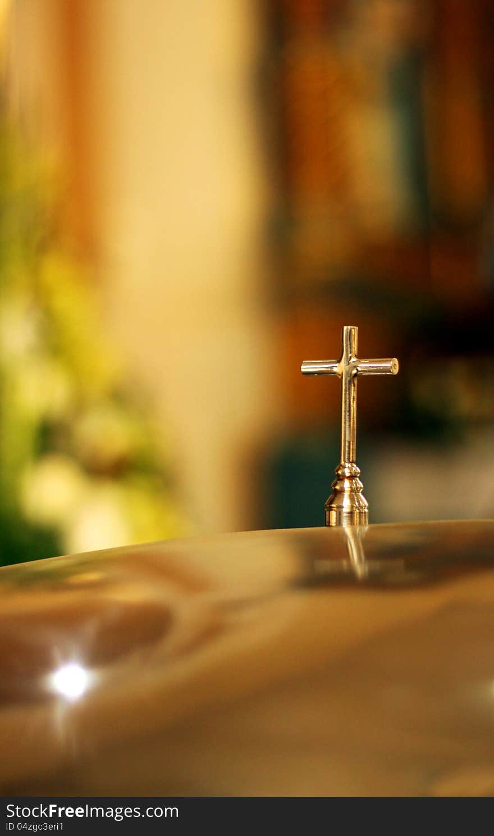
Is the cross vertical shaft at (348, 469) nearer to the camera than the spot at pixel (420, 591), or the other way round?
spot at pixel (420, 591)
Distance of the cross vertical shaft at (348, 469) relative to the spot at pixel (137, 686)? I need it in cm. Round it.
18
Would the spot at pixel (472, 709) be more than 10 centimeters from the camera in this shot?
Yes
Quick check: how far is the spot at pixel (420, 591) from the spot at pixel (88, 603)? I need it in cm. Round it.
9
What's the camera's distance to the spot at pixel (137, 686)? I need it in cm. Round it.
35
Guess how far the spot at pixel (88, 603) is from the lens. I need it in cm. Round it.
39
